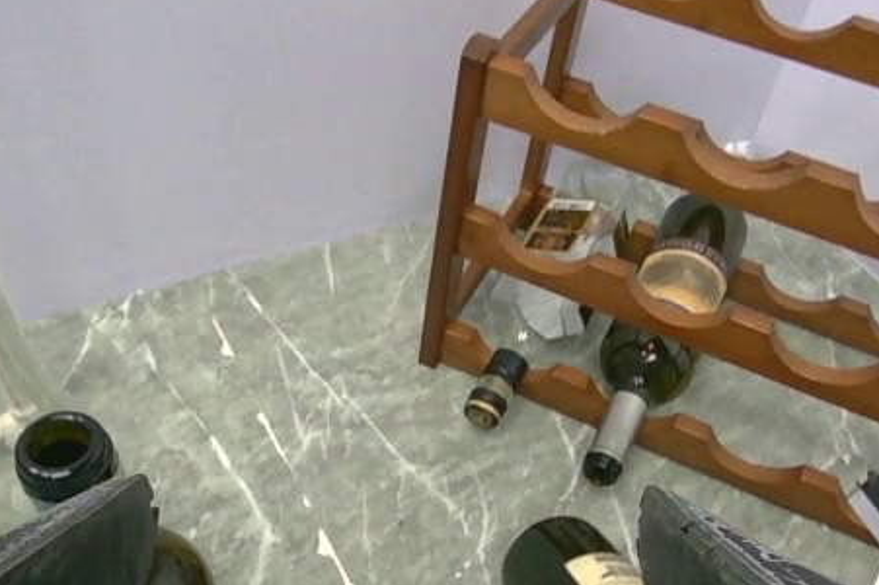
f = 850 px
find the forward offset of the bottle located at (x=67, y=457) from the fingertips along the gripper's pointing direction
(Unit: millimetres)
Approximately 73 millimetres.
